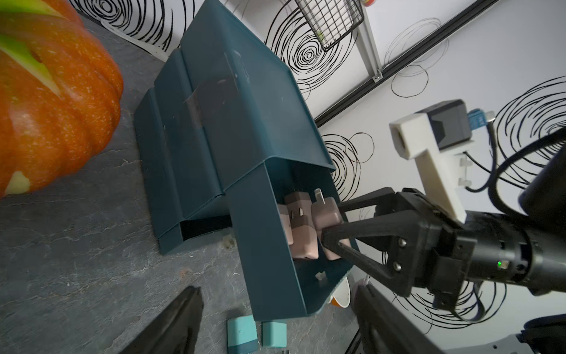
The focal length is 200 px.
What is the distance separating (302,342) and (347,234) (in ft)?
1.195

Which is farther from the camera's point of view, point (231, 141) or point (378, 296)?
point (231, 141)

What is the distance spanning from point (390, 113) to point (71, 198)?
36.00 inches

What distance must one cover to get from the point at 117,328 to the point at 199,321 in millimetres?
212

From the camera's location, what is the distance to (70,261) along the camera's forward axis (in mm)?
212

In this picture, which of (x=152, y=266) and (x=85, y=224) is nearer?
(x=85, y=224)

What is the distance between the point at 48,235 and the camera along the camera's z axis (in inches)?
8.13

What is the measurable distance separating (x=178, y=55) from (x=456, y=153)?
32.0cm

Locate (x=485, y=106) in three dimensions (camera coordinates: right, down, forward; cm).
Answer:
(63.2, -20.7, 65.5)

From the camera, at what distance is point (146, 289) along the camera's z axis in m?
0.254

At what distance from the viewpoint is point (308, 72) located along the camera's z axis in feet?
2.358

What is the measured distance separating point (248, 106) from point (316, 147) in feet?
0.472

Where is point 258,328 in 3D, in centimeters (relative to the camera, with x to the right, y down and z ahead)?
(-4.2, 24.7, 35.4)

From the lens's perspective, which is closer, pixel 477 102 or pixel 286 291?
pixel 286 291

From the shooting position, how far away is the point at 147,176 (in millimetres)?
298

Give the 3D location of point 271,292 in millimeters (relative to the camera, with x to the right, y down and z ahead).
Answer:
(-10, 92, 175)

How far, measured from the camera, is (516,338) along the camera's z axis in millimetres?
348

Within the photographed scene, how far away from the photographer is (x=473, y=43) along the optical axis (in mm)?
689

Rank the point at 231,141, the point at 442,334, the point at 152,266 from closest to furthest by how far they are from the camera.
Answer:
1. the point at 231,141
2. the point at 152,266
3. the point at 442,334

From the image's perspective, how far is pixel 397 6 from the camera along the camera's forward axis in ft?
1.991

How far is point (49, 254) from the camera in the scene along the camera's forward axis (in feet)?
0.663

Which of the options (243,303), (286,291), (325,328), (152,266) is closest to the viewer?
(286,291)

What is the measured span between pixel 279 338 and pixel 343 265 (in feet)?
0.633
